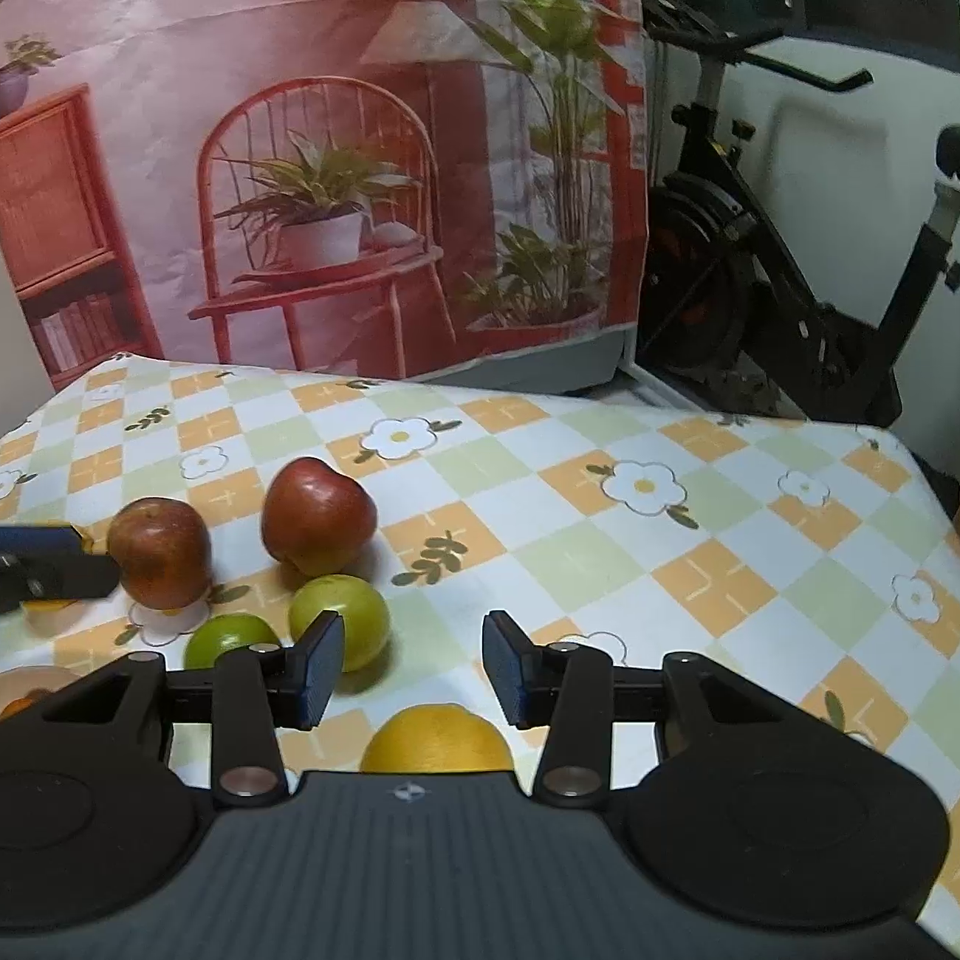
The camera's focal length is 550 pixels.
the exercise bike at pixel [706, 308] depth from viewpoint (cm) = 108
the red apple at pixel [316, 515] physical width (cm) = 6
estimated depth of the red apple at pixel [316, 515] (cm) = 28
